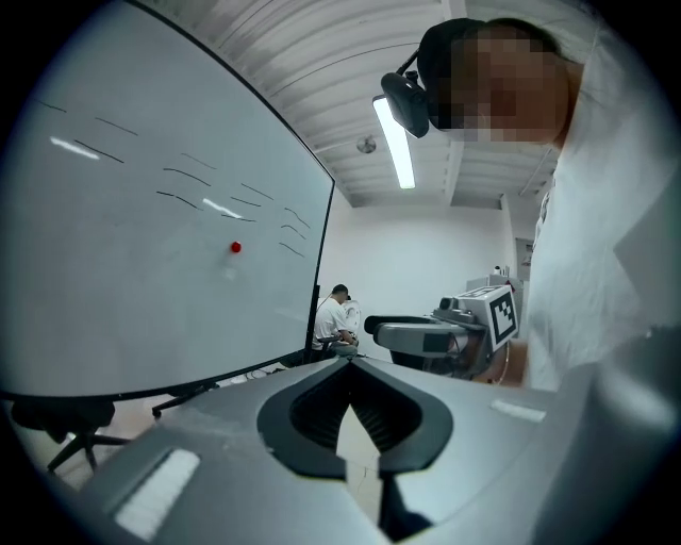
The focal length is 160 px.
Query: how far between the red magnet near (235, 248) and the spot at pixel (428, 270)
Result: A string stretched from the red magnet near (235, 248) to the spot at pixel (428, 270) would measure 8.3 ft.
Query: how far away is the spot at pixel (342, 266) from the camera in this shot
Result: The distance from the camera to the spot at pixel (342, 266) is 9.3 ft.
Query: Looking at this photo, what's the depth of the red magnet near (235, 248)?
Result: The estimated depth of the red magnet near (235, 248) from the camera is 1.4 ft.
Query: Depth of the spot at pixel (472, 333) from the viewer?
Result: The estimated depth of the spot at pixel (472, 333) from the camera is 0.5 ft.
Query: Depth of the spot at pixel (420, 139) from the viewer?
Result: From where the picture was taken, the spot at pixel (420, 139) is about 4.9 ft away.
Query: Work out whether the spot at pixel (428, 270) or the spot at pixel (356, 129) is the more distant one.
Result: Ranking the spot at pixel (428, 270) and the spot at pixel (356, 129) by depth, the farther comes out as the spot at pixel (428, 270).
Query: Roughly how far is the spot at pixel (356, 129) from the spot at pixel (472, 333) in the actual scene?
Result: The estimated distance from the spot at pixel (472, 333) to the spot at pixel (356, 129) is 7.5 ft.
Query: Calculate the distance from the spot at pixel (342, 266) to the spot at pixel (376, 265).
Result: Measured point to point, the spot at pixel (342, 266) and the spot at pixel (376, 265) are 2.0 ft apart.
